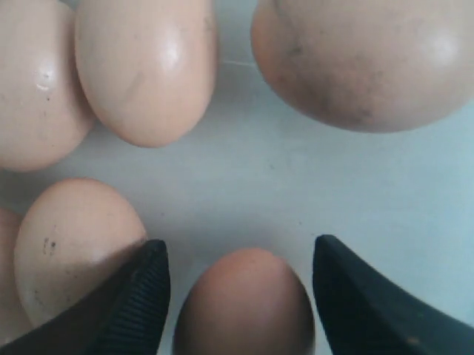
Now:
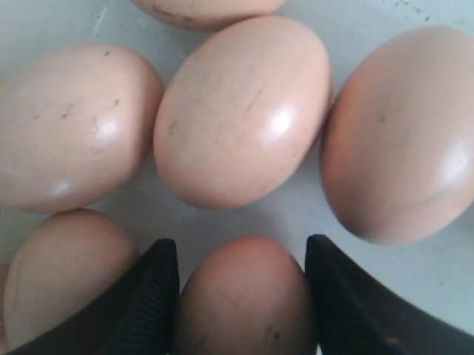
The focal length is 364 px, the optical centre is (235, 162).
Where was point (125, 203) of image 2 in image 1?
[22, 199]
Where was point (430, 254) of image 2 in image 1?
[264, 147]
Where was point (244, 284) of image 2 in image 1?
[47, 215]
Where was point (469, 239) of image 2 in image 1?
[291, 120]
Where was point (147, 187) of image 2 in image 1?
[32, 179]
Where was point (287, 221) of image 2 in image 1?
[145, 164]
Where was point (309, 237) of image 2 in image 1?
on the gripper
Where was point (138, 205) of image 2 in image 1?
[31, 197]
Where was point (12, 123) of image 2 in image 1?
out of view
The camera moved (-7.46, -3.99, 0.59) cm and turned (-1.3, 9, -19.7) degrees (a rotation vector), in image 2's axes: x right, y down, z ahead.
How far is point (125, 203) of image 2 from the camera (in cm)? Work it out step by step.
In image 1: (22, 199)
Lens distortion: small
Without the rotation = (22, 199) rotated by (1.3, -9, 19.7) degrees = (-61, 102)
Disparity in x = -61 - 125 = -186 px
Pixels from centre = -61 - 235 = -296 px
Depth = (focal length * move right - pixels from centre * move ahead) / disparity = (364 * (-7.46) - (-296) * 0.59) / (-186) = (-2715.44 - (-174.64)) / (-186) = -2540.8 / (-186) = 13.7 cm
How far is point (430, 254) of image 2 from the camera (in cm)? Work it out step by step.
In image 1: (264, 147)
Lens distortion: small
Without the rotation = (264, 147) rotated by (1.3, -9, 19.7) degrees = (213, 140)
Disparity in x = 213 - 430 = -217 px
Pixels from centre = 213 - 235 = -22 px
Depth = (focal length * move right - pixels from centre * move ahead) / disparity = (364 * (-7.46) - (-22) * 0.59) / (-217) = (-2715.44 - (-12.98)) / (-217) = -2702.46 / (-217) = 12.5 cm
